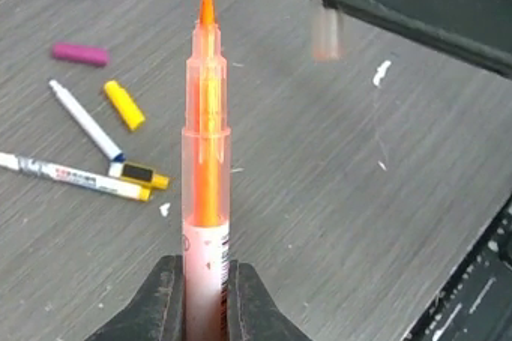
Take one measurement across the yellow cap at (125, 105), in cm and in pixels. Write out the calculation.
True size: about 4.1 cm
Edges: (109, 82), (139, 125)
Apparent size = sqrt((139 - 109)^2 + (125 - 82)^2) = 52 px
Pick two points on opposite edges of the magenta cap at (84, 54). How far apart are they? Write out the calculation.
True size: about 4.4 cm
Edges: (51, 48), (109, 59)
Apparent size = sqrt((109 - 51)^2 + (59 - 48)^2) = 59 px
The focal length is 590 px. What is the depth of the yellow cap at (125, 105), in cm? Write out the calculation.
Depth = focal length * true size / apparent size = 590 * 4.1 / 52 = 46.5 cm
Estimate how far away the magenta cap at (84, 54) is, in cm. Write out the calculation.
Depth = focal length * true size / apparent size = 590 * 4.4 / 59 = 44.0 cm
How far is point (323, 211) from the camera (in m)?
0.456
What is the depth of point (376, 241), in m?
0.457
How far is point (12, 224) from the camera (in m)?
0.401
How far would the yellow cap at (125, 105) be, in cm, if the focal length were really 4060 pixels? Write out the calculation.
Depth = focal length * true size / apparent size = 4060 * 4.1 / 52 = 320.1 cm
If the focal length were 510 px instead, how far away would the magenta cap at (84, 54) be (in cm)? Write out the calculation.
Depth = focal length * true size / apparent size = 510 * 4.4 / 59 = 38.0 cm
